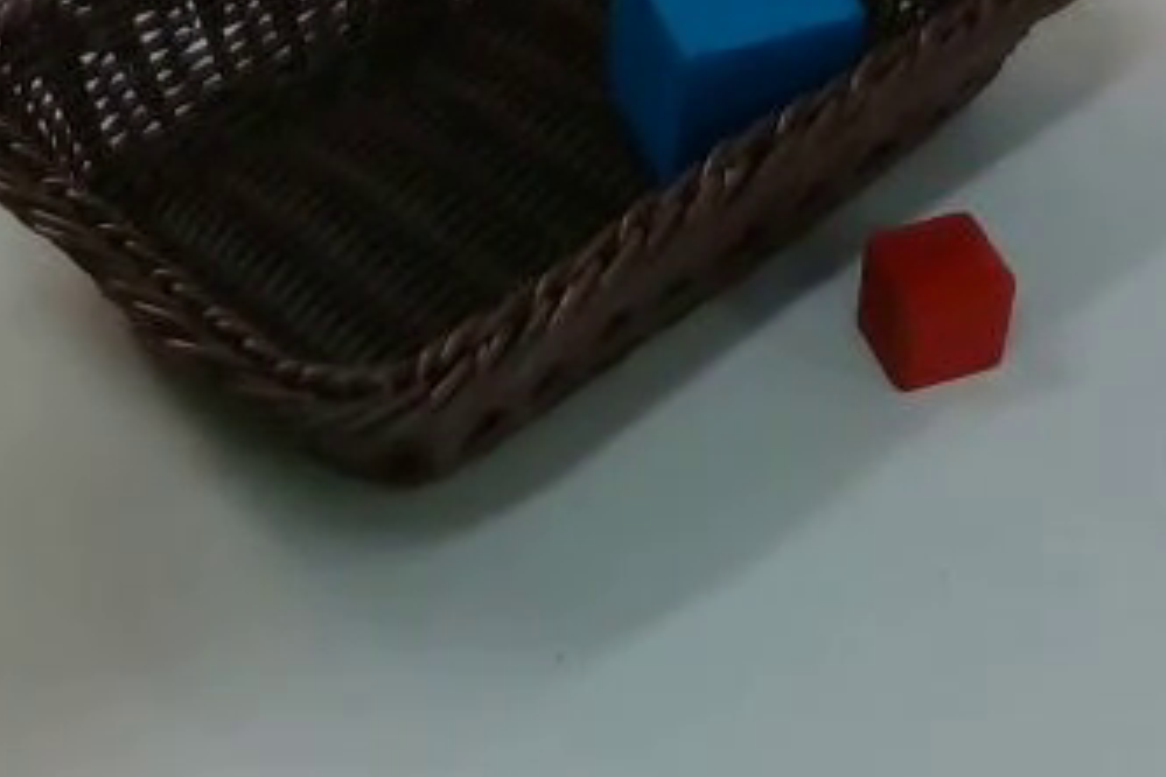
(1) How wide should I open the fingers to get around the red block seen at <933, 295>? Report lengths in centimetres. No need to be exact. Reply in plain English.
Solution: 4 centimeters or so.
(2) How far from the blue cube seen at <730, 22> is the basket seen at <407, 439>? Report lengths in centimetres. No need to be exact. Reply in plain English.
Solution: Just about 15 centimeters.
